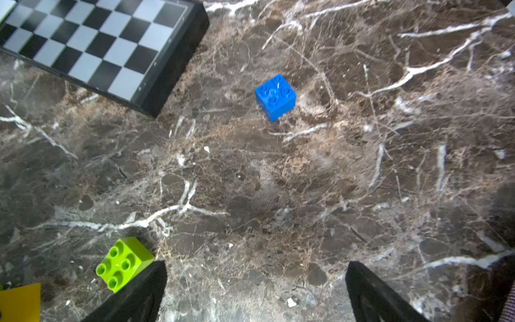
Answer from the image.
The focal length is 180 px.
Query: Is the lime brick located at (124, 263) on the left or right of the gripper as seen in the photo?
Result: To bring the tool in line with the lime brick located at (124, 263), nudge it left.
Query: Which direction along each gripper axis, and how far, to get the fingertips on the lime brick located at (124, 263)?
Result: The fingertips will meet the lime brick located at (124, 263) after a gripper-frame move of 4.5 inches left, 2.2 inches down and 1.7 inches forward.
